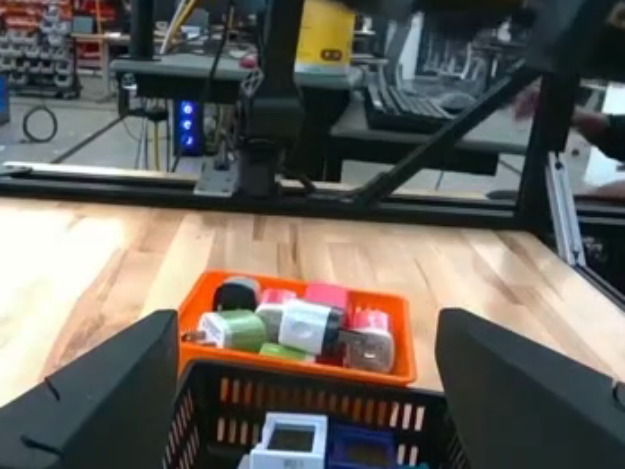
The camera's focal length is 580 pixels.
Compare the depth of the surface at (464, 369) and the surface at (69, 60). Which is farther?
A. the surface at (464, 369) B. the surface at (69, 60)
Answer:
B
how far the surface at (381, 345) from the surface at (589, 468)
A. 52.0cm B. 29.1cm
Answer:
B
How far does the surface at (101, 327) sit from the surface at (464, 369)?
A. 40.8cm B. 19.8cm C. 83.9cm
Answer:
A
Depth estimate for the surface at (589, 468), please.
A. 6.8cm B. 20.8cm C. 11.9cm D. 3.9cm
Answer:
A
